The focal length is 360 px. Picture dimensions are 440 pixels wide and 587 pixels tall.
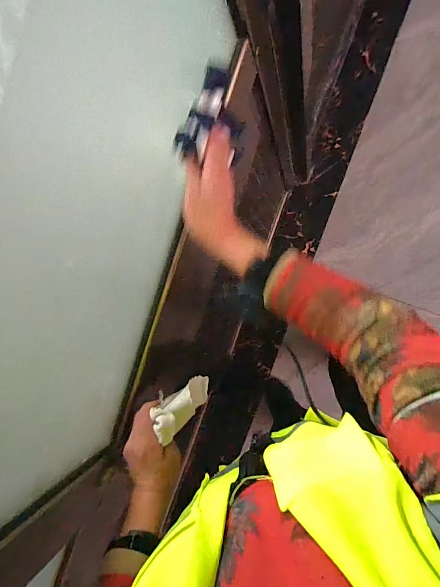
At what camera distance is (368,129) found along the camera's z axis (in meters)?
1.32

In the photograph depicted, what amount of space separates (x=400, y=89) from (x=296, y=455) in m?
1.44

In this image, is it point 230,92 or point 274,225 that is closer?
point 230,92

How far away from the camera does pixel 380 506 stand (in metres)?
0.20

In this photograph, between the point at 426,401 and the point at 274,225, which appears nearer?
the point at 426,401

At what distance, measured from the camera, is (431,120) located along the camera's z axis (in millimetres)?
1254

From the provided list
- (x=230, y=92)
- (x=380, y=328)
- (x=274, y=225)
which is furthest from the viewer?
(x=274, y=225)

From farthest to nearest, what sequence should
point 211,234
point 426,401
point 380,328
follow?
point 211,234
point 380,328
point 426,401

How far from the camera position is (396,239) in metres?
1.32

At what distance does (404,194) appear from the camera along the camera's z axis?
1.31 m

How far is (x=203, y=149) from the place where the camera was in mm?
413

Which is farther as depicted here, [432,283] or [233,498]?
[432,283]

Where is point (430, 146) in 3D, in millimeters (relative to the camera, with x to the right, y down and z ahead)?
(740, -517, 1264)

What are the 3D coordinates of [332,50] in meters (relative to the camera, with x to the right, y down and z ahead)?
(0.382, -0.824, 1.219)

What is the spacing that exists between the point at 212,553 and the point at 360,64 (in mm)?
1549

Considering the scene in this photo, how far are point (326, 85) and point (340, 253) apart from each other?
0.59m

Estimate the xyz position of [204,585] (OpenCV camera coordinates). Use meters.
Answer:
(-0.010, 0.185, 0.227)

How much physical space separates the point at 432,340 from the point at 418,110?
1.28m

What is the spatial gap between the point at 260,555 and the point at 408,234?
133.1cm

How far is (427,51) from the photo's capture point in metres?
1.26

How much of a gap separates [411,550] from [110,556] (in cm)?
42.9

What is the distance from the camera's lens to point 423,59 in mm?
1263

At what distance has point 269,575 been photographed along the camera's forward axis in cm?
20.9
